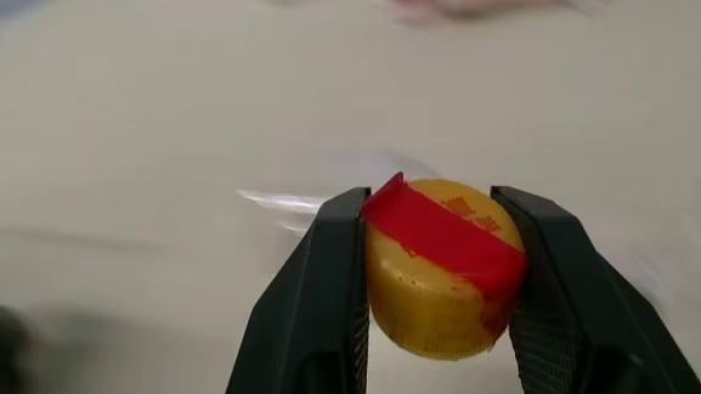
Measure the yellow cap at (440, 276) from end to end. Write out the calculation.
Actual size: about 3.0 cm
Endpoints: (431, 357), (451, 181)
Size in the image = sqrt((451 - 431)^2 + (357 - 181)^2) = 177 px
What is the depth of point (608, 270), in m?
0.07
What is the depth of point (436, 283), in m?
0.07
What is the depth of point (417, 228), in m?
0.08
